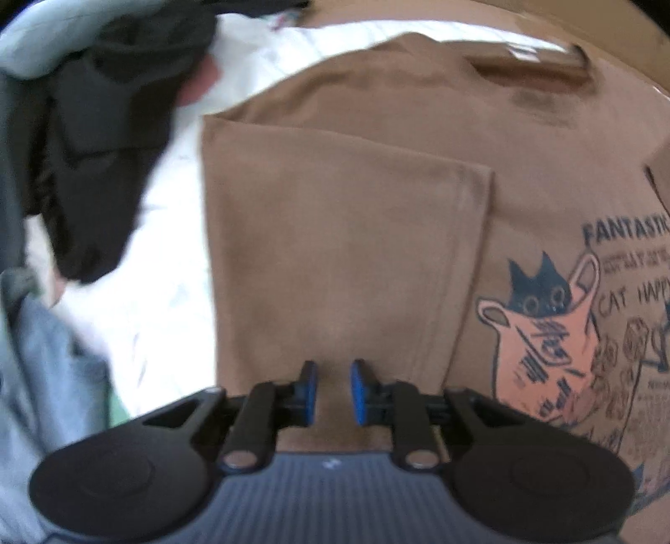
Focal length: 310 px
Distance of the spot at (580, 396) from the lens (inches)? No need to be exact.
5

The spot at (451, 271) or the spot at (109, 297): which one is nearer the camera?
spot at (451, 271)

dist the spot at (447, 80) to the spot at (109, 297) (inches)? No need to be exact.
12

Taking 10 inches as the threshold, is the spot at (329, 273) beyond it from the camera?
no

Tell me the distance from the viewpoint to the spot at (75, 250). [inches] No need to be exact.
8

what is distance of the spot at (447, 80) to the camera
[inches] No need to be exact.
7

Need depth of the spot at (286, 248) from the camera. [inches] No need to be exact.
7

